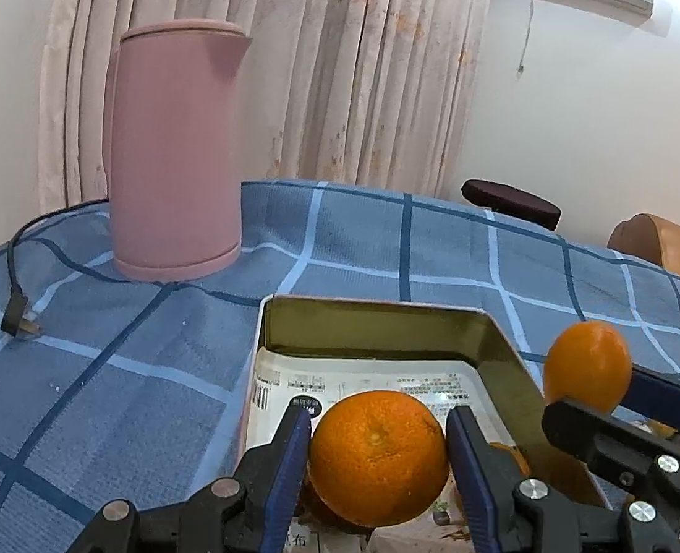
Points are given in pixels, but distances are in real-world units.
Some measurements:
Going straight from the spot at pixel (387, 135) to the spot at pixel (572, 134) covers 1.35 metres.
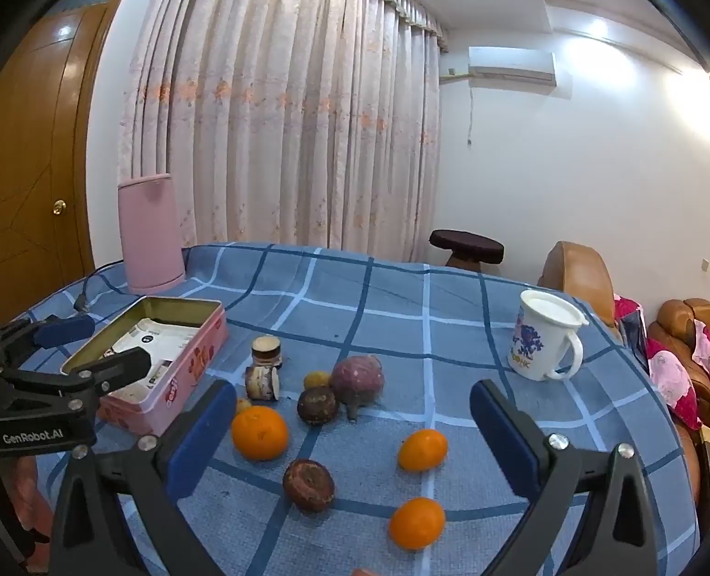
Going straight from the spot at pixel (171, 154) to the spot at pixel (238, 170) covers 0.34 metres.
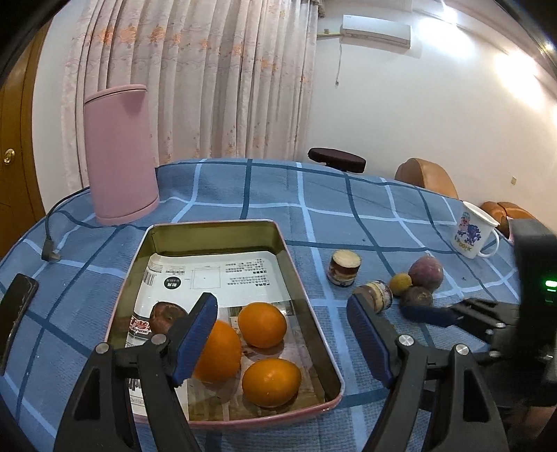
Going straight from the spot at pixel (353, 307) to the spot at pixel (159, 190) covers 0.42 metres.
